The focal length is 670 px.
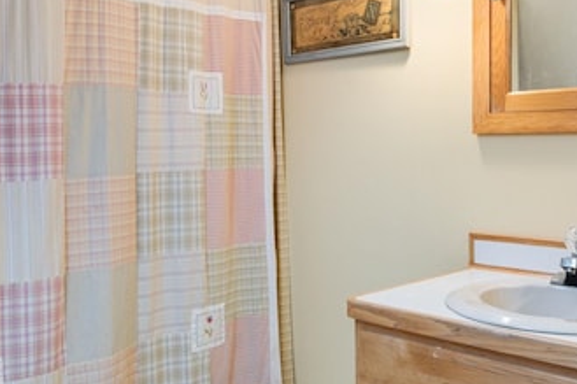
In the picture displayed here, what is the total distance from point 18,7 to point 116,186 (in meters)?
0.55

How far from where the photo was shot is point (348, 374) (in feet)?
7.43

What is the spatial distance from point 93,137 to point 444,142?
1.01 meters

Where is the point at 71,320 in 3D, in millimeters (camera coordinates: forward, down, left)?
(1945, 353, 601)

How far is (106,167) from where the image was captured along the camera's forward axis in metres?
1.99

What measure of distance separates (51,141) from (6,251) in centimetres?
31

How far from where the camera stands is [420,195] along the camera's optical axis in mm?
2010

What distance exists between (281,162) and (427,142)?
0.62 meters

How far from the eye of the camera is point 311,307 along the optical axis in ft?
7.81

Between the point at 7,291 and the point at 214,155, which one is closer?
the point at 7,291

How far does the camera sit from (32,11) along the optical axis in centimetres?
183

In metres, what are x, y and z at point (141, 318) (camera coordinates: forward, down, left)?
(2.09, 0.38, 0.44)

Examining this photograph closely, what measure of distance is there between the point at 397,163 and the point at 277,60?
2.06 ft

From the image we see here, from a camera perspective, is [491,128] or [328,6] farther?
[328,6]

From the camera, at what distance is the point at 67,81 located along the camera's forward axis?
1.91m

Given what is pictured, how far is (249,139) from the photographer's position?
2330 mm

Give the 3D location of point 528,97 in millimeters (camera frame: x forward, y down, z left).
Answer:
(1713, -248, -628)

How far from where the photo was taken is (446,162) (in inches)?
76.0

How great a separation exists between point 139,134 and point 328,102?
63cm

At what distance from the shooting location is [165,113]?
2115 millimetres
